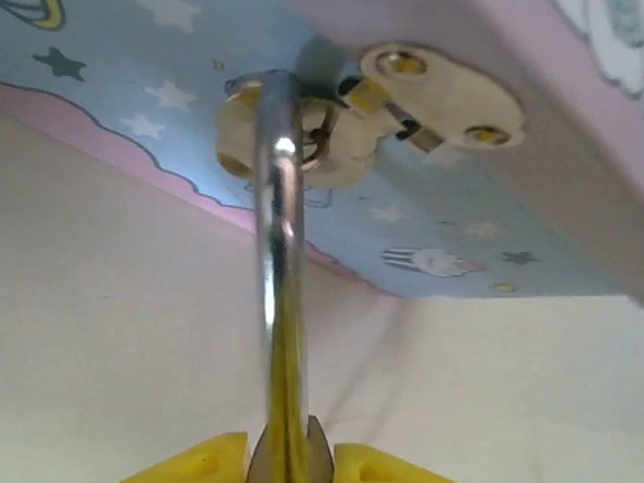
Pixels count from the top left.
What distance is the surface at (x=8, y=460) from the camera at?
8.8 centimeters, roughly.
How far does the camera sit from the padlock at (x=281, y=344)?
I'd say 6.5 centimeters.
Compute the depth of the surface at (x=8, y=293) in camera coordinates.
Depth: 9.0 centimeters.
